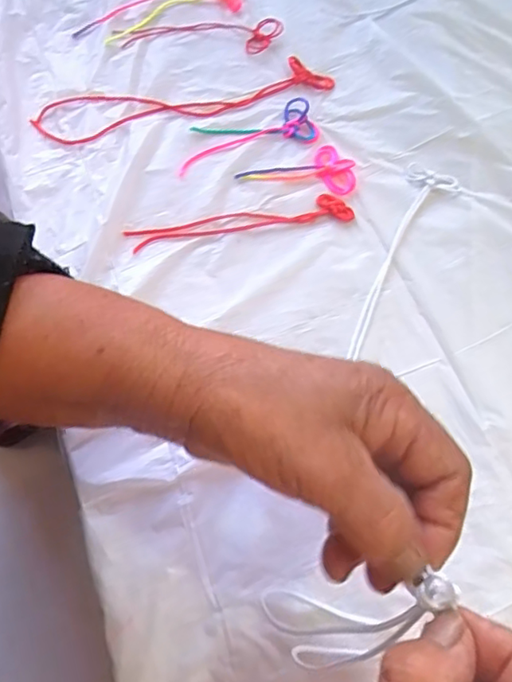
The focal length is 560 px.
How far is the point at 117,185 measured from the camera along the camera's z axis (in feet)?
1.219

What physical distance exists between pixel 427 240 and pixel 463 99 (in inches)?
4.76

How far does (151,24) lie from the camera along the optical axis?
42.0cm

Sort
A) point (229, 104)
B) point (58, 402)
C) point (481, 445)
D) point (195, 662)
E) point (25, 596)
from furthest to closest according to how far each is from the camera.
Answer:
point (25, 596), point (229, 104), point (481, 445), point (195, 662), point (58, 402)

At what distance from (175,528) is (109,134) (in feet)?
0.866

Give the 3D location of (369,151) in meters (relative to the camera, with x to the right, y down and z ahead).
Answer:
(0.081, -0.136, 0.386)

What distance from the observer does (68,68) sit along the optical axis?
408 millimetres

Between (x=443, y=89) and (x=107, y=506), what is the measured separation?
0.356 metres

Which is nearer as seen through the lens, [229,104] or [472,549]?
[472,549]

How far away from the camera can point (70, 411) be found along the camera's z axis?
0.768 ft

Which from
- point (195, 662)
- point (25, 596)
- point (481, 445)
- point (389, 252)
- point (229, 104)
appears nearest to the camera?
point (195, 662)

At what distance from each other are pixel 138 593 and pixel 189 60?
35.8cm

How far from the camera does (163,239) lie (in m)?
0.361

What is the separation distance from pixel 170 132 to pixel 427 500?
11.63 inches

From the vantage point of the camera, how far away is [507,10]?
1.392ft

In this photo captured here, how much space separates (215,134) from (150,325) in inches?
8.79

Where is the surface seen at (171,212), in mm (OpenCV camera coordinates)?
(-57, -88, 368)

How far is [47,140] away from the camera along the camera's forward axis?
1.271 feet

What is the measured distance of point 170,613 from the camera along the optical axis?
0.302 meters

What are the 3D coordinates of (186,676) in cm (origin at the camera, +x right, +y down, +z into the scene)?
(-3.3, 15.4, 29.4)

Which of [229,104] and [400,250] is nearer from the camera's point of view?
[400,250]

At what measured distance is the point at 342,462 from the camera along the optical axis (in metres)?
0.198

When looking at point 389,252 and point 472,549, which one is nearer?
point 472,549
